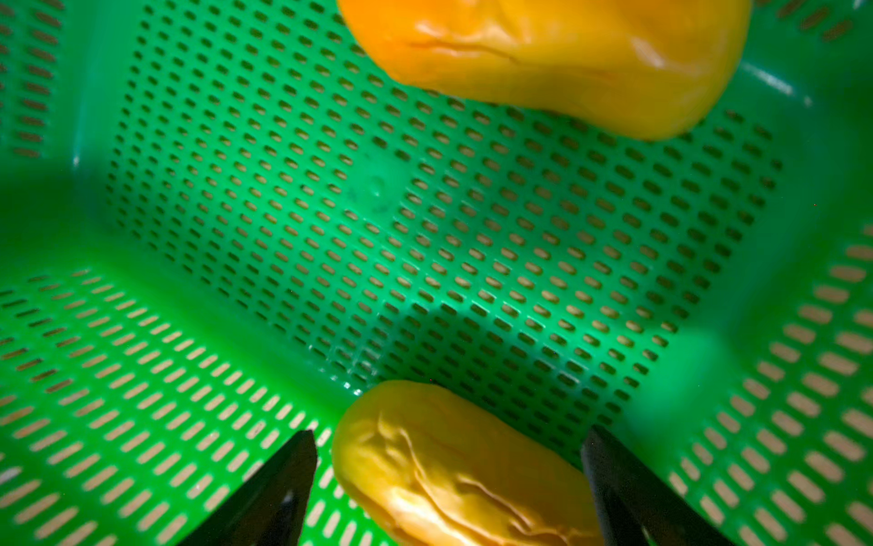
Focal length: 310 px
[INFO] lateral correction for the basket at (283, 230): Left
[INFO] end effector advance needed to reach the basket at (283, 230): 3.0 inches
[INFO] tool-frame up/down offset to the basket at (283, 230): 1.5 inches up
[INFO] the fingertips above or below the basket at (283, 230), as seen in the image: Below
